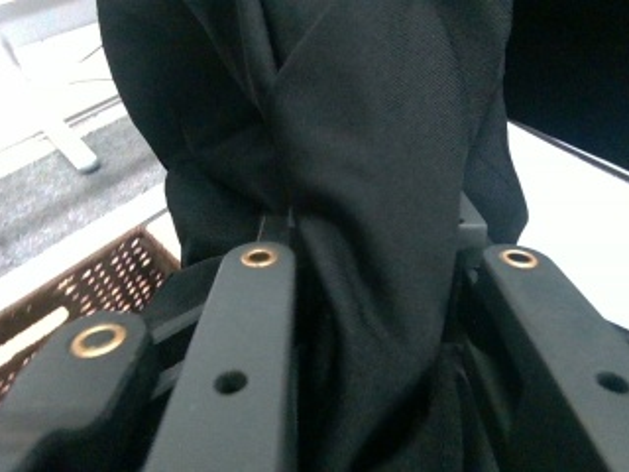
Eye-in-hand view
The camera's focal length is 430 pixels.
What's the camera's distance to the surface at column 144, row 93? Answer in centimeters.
I'd estimate 13.7 centimeters.

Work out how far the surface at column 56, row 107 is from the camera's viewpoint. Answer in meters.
Roughly 1.690 meters.

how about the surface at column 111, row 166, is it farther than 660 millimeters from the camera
Yes.

